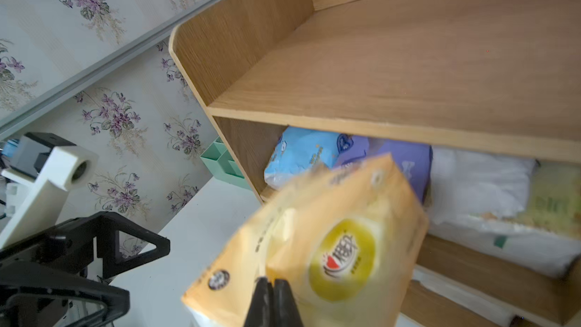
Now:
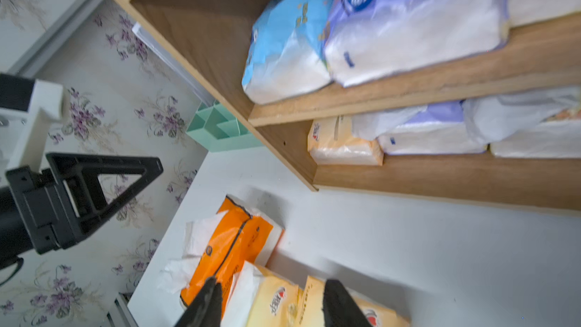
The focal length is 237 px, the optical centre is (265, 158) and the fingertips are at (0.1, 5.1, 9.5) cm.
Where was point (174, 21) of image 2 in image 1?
[233, 126]
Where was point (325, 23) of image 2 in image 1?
[328, 168]
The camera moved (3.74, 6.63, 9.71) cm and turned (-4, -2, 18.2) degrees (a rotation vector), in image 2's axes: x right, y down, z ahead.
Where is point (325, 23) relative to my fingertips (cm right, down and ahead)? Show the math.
Same point in image 1: (328, 168)
Lens distortion: small, but non-square pixels can throw off triangulation
Depth by eye ≈ 18.5 cm
Right of the camera ≈ 4.6 cm
Down from the camera ≈ -9.8 cm
Offset = (right, down, depth) - fingertips = (4.6, -9.8, 18.5) - (0.1, 5.1, 9.5) = (4.5, -14.9, 9.0) cm
Would closing now pinch that exact spot? no
